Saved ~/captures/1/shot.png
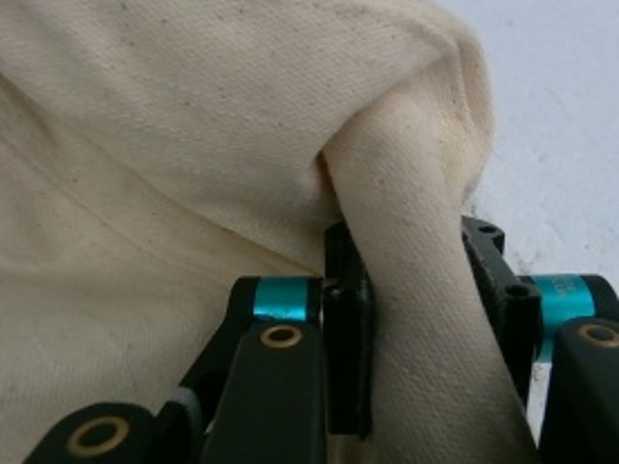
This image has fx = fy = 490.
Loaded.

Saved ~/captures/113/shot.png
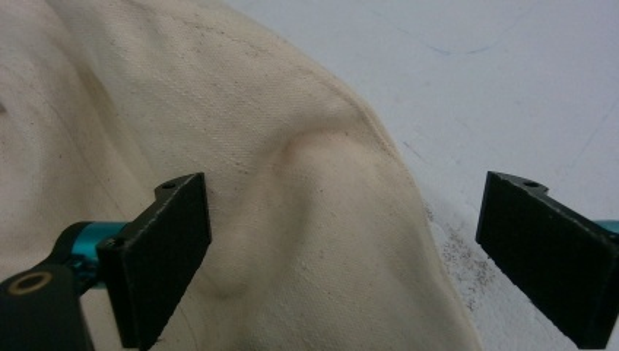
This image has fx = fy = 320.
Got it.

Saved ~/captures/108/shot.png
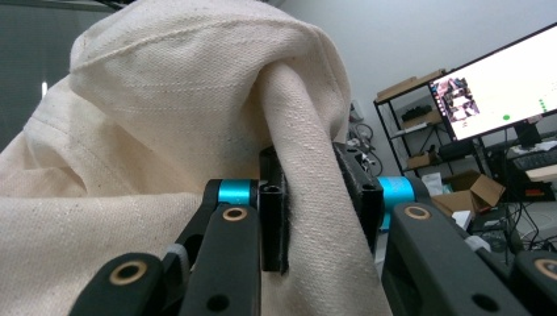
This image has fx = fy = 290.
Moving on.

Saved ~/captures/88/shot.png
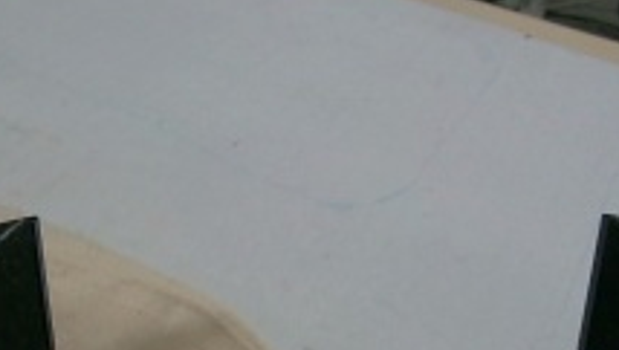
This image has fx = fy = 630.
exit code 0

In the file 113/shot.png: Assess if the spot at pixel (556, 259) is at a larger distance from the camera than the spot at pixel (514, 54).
nope
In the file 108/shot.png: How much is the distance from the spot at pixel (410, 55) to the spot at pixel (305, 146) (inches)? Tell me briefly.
Best guess: 131.2in.
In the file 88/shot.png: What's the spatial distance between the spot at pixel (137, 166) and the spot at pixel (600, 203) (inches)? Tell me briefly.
Just about 7.7in.
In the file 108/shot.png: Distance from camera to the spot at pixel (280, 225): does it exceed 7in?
nope
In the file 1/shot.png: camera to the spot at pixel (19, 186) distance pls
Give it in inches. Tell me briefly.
3.8in or so.
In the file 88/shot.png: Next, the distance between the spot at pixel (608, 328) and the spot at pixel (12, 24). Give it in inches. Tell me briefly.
I get 13.7in.
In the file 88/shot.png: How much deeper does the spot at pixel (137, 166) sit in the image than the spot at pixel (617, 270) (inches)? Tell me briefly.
Roughly 6.7in.
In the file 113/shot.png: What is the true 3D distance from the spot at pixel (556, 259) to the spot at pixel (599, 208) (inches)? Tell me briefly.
approx 4.4in
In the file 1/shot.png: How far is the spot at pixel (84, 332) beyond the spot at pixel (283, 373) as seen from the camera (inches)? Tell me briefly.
Close to 1.0in.
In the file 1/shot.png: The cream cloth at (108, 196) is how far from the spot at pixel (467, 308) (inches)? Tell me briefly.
About 2.7in, straight-line.
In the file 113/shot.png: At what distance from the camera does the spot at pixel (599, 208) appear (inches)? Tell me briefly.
Close to 5.8in.
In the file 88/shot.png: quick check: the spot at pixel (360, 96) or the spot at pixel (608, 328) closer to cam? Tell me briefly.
The spot at pixel (608, 328) is closest.
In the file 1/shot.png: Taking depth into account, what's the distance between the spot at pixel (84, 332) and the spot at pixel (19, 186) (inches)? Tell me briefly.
1.2in
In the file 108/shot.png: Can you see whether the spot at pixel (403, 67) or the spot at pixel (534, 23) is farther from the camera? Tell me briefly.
The spot at pixel (403, 67) is further away.
